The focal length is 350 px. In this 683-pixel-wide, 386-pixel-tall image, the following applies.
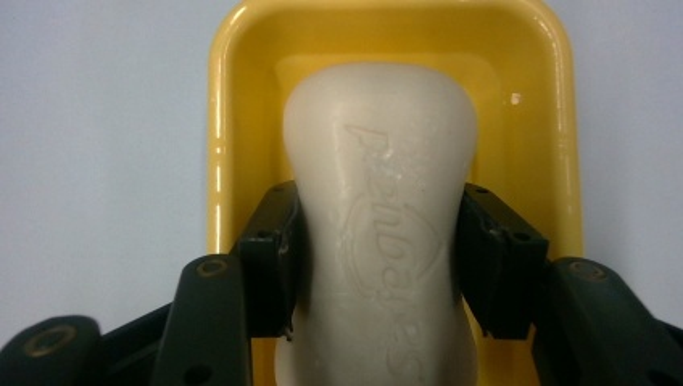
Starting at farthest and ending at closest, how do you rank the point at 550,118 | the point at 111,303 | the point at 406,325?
the point at 111,303, the point at 550,118, the point at 406,325

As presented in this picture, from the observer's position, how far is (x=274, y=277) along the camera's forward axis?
0.068 m

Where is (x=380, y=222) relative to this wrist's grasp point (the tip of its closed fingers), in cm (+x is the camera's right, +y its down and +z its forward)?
(-0.1, -0.1, -4.3)

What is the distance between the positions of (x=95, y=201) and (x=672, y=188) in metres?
0.207

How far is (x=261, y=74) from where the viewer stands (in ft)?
0.344

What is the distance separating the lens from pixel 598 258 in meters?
0.124

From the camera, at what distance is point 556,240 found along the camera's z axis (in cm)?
9.0

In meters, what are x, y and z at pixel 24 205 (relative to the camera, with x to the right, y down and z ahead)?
(-0.113, 0.004, 0.125)

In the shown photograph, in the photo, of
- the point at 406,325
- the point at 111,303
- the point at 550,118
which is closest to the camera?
the point at 406,325

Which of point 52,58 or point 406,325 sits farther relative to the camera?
point 52,58

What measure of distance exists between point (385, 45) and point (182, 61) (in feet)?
0.245

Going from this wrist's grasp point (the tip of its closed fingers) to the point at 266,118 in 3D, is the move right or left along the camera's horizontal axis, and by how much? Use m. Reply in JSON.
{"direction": "left", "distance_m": 0.032}

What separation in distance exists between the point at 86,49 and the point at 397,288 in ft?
0.458

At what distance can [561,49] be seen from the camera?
0.089 m

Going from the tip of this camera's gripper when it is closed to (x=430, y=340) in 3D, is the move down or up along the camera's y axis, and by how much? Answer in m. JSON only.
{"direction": "down", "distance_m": 0.023}

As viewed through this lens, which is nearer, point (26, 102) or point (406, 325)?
point (406, 325)

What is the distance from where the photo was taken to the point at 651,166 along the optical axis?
0.411ft

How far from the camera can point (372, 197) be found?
0.069 metres

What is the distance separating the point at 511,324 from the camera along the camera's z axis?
0.234 feet

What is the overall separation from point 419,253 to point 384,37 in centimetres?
6.5

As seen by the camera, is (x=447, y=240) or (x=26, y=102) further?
(x=26, y=102)

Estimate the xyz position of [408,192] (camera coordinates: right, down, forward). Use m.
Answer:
(0.013, 0.000, 0.069)

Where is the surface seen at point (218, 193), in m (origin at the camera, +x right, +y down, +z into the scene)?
(-0.032, 0.000, 0.092)

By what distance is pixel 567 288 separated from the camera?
61mm

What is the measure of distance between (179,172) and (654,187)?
171 millimetres

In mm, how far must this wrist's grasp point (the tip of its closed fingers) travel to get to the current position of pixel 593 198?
83

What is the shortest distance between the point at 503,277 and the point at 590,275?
0.015 metres
